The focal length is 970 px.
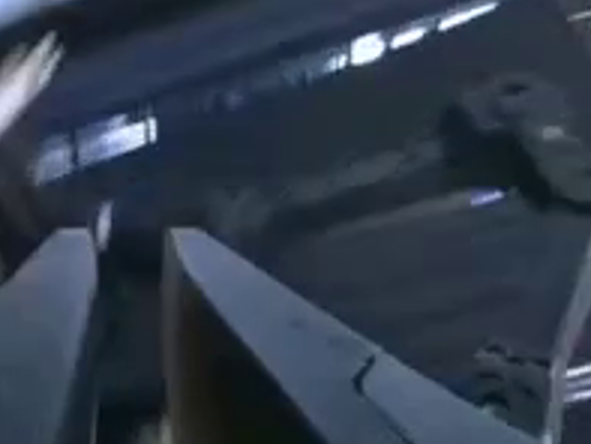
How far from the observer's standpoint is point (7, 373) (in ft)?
0.228

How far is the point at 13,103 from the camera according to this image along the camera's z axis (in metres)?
0.595

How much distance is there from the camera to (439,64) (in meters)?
2.414

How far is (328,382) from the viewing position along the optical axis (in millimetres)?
74

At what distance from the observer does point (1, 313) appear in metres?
0.080

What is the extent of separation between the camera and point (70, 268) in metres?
0.092

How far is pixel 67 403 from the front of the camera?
67 millimetres
